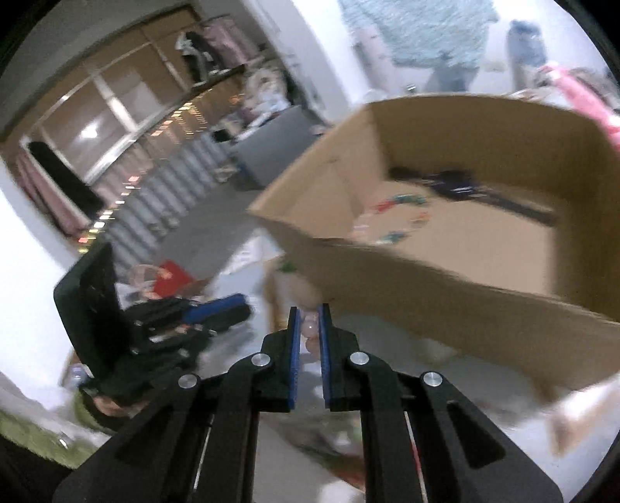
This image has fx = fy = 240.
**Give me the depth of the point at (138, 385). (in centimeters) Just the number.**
11.4

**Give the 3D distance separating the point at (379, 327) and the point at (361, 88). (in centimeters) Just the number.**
213.5

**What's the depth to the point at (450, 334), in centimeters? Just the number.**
13.6

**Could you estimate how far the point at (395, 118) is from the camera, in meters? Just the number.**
0.249

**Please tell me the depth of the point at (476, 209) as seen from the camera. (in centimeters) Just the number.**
21.4

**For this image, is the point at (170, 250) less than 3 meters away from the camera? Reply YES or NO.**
YES

